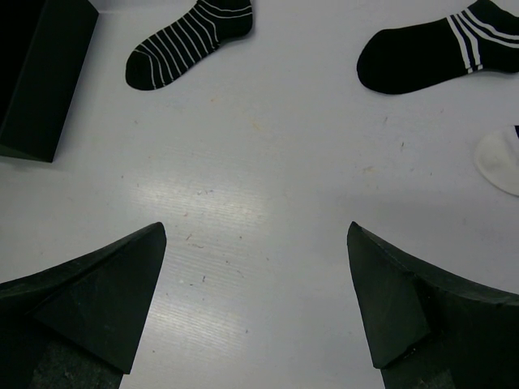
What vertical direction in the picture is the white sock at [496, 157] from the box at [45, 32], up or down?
Down.

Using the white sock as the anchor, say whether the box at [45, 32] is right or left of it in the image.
Left.

